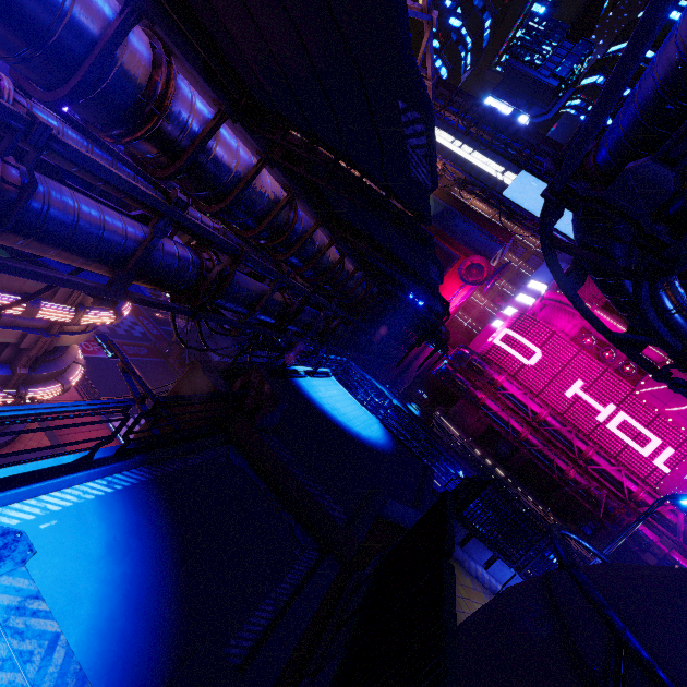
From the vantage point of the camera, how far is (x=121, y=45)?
16.6 ft

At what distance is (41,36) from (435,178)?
527cm

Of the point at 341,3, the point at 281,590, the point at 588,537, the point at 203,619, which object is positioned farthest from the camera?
the point at 588,537

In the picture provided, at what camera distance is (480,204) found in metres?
67.6

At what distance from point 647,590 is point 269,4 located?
738cm

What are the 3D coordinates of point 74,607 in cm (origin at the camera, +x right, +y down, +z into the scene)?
(-294, 289, 383)

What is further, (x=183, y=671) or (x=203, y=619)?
(x=203, y=619)

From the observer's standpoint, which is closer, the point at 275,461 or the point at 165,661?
the point at 165,661

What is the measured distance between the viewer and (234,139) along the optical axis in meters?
7.78

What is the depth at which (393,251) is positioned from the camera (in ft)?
33.0

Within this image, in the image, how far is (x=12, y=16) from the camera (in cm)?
414

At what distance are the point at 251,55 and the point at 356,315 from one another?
16.6 meters

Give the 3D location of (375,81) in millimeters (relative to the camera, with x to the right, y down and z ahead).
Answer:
(304, -2467, 3273)

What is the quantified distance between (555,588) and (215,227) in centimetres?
1027

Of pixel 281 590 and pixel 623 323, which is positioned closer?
pixel 281 590

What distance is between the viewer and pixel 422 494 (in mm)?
12471

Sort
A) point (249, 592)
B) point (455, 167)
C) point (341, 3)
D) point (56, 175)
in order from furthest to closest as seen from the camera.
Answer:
1. point (455, 167)
2. point (56, 175)
3. point (249, 592)
4. point (341, 3)

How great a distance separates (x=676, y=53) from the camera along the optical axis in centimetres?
410

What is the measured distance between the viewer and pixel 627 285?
29.1 feet

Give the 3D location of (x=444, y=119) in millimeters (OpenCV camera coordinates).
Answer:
(14525, -32249, 50070)

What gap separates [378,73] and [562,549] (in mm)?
5271

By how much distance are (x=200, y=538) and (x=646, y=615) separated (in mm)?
5742

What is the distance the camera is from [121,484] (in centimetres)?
543
